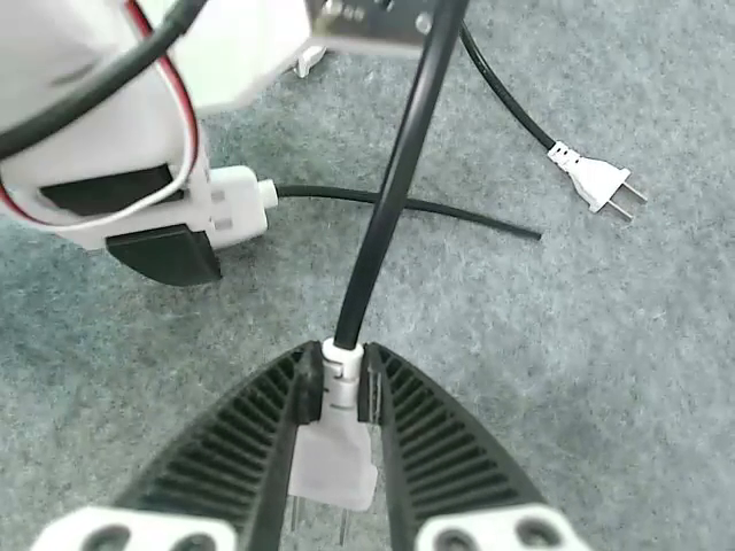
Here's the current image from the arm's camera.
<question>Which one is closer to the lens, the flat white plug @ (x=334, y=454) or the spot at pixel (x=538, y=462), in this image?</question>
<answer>the flat white plug @ (x=334, y=454)</answer>
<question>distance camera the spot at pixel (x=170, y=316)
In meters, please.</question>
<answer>0.225 m</answer>
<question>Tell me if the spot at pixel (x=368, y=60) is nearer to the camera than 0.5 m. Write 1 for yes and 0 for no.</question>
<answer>1</answer>
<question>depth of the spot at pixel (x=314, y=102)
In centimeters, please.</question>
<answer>25.8 cm</answer>
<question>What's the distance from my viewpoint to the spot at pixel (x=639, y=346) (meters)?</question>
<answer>0.254 m</answer>
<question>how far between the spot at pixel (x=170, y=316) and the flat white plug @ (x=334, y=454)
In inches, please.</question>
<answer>4.6 in</answer>
